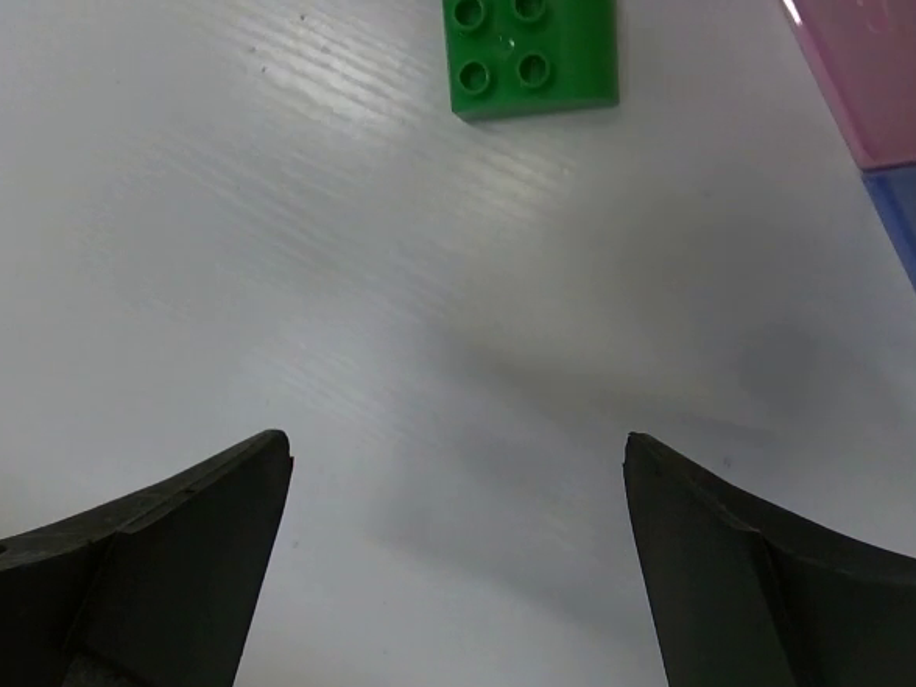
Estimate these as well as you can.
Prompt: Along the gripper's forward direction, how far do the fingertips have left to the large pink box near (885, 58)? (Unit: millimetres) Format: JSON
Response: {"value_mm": 92}

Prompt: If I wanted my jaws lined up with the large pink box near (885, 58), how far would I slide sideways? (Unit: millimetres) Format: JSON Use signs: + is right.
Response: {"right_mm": 118}

